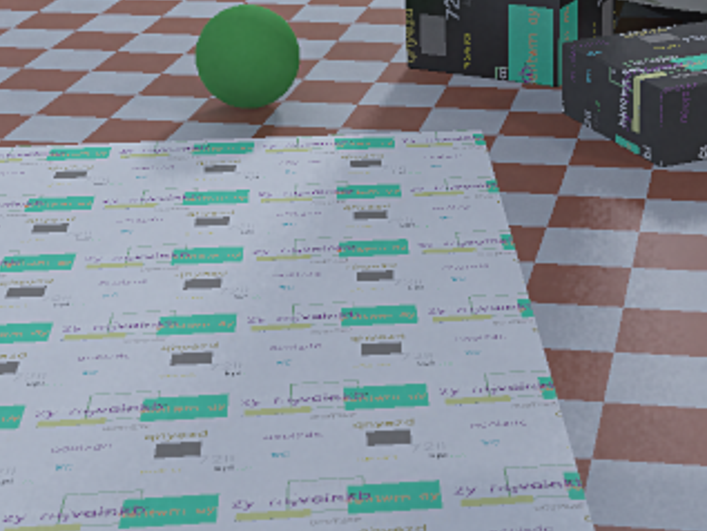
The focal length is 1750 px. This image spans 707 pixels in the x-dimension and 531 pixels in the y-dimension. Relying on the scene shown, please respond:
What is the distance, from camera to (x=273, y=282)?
52.8 cm

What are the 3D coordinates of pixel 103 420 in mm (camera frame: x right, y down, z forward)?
(-62, 39, 451)

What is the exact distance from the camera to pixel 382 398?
0.455 m

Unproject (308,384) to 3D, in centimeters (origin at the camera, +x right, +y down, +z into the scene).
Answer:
(-1.1, 3.1, 46.4)

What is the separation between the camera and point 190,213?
22.97 inches

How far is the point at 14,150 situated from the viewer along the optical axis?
648 mm

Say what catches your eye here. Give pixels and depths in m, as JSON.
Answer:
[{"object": "ball", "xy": [248, 56], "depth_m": 0.662}]

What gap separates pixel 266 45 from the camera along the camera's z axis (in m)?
0.664

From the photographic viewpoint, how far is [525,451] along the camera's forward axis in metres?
0.425

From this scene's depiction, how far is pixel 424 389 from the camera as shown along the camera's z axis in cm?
45.8

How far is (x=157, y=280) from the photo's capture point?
0.533m
